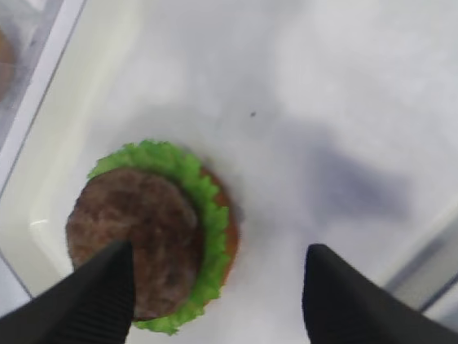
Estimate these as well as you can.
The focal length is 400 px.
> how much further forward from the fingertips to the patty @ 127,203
8.3 centimetres
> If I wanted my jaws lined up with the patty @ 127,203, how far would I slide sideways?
left by 4.9 centimetres
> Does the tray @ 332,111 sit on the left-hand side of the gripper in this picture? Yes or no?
no
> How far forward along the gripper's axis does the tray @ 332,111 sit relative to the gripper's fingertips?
9.6 centimetres
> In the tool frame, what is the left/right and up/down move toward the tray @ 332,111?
right by 5.5 centimetres / up by 2.7 centimetres
